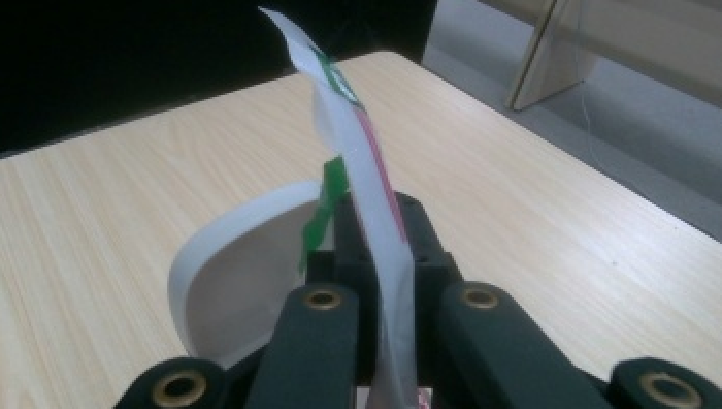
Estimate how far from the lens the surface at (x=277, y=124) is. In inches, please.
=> 18.7 inches
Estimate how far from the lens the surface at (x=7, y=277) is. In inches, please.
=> 11.9 inches
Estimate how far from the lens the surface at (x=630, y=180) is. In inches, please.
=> 65.1 inches
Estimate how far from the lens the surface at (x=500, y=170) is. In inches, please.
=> 18.7 inches
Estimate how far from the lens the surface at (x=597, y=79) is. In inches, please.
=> 86.1 inches
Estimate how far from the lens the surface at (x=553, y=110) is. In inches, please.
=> 76.1 inches
